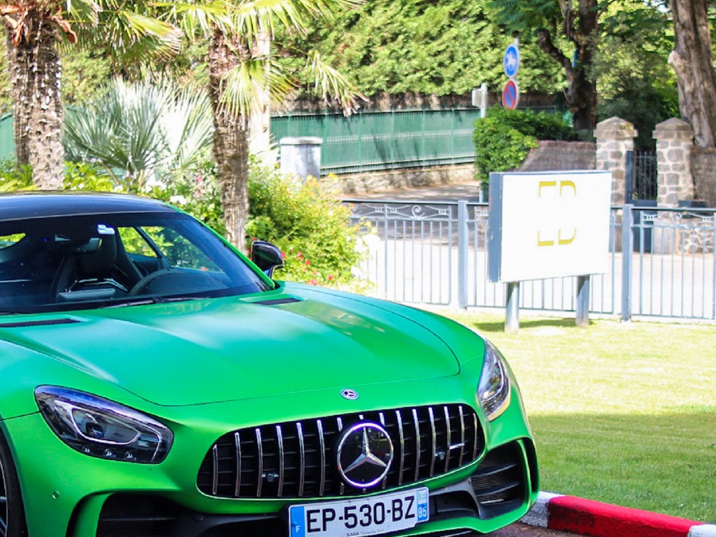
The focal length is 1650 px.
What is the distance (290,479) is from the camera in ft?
19.9

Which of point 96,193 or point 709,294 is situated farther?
point 709,294

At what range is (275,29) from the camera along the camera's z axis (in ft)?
62.9

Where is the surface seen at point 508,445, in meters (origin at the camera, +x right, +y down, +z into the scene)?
(0.61, 0.72, 6.71)

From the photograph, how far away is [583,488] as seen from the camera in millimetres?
7906

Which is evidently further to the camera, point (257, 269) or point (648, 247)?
point (648, 247)

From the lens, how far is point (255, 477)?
237 inches

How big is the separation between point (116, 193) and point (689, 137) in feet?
82.3

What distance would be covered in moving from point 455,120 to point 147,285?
153 ft

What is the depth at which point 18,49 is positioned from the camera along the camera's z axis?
65.2 ft

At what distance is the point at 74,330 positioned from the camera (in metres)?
6.68

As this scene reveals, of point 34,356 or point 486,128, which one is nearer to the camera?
point 34,356

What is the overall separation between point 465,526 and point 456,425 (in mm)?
404

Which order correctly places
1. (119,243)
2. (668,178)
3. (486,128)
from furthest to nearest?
(486,128) → (668,178) → (119,243)

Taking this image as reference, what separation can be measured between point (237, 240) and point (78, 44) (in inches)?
146

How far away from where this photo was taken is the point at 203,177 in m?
21.7

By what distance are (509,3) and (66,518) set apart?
147ft

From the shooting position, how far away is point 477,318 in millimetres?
18370

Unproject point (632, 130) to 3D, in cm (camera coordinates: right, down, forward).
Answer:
(535, -269, 3286)

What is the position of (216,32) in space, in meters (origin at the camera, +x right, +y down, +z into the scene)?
(-1.65, -2.74, 19.12)

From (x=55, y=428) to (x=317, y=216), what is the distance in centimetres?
1461

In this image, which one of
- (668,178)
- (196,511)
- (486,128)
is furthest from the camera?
(486,128)

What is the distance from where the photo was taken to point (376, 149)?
1935 inches
